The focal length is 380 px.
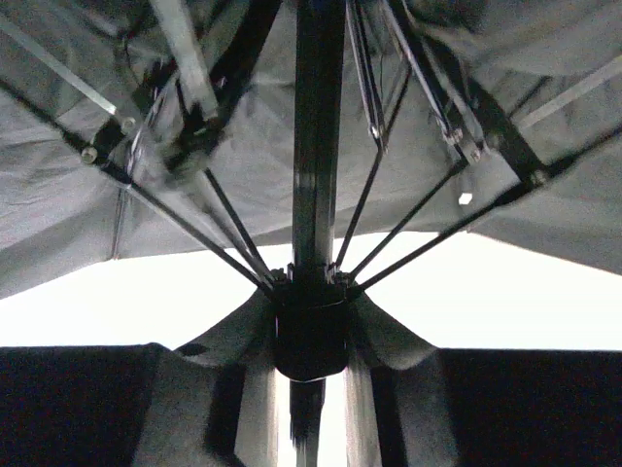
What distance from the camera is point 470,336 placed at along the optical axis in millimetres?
443

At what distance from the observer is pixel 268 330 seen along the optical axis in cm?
8.7

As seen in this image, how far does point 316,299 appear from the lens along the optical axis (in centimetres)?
11.1

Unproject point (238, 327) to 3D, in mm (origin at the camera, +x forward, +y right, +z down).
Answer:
(88, -18, 22)

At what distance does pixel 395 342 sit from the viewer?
0.080m

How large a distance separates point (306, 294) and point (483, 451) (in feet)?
0.283

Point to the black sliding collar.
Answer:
[311, 336]

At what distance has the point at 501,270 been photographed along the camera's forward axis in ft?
1.445

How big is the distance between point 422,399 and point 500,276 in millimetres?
462

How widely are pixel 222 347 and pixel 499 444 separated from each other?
0.058 m

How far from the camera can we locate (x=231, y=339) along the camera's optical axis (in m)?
0.081

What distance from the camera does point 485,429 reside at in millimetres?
29

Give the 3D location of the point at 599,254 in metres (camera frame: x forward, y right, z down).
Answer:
(0.368, 0.284, 0.022)

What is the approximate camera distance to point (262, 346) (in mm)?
77
